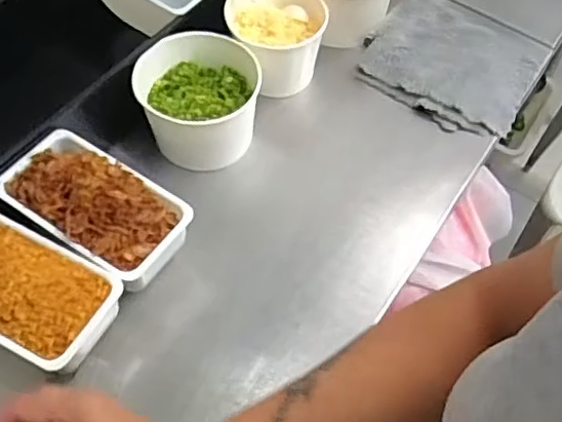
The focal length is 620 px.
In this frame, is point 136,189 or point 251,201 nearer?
point 136,189

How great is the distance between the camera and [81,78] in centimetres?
70.1

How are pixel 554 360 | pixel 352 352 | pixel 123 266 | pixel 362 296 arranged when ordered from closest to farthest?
pixel 554 360, pixel 352 352, pixel 123 266, pixel 362 296

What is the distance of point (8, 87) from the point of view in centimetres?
67.3

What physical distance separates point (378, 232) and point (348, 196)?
4.8 cm

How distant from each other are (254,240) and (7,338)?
20.8cm

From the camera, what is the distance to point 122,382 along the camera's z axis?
478 millimetres

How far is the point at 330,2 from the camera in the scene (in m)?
0.634

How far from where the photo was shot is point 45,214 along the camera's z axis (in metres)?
0.481

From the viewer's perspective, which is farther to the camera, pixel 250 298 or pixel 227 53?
pixel 227 53

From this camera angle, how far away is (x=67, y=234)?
1.543 feet

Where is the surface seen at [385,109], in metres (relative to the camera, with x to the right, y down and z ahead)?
(0.109, -0.106, 0.643)

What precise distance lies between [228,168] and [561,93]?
3.839 feet

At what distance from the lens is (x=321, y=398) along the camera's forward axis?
1.247 feet

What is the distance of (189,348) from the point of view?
50.1 centimetres

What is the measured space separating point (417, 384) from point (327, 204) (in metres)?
0.237

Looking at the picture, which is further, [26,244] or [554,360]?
[26,244]

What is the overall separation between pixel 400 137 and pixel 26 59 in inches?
15.47

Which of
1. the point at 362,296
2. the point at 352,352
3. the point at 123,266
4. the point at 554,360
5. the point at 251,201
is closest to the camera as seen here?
the point at 554,360

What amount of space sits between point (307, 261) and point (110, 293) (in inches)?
6.80

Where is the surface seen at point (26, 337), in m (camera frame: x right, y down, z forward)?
(-0.168, 0.084, 0.434)

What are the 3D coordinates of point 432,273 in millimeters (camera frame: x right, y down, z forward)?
(173, 72, 703)

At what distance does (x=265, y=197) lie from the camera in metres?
0.591
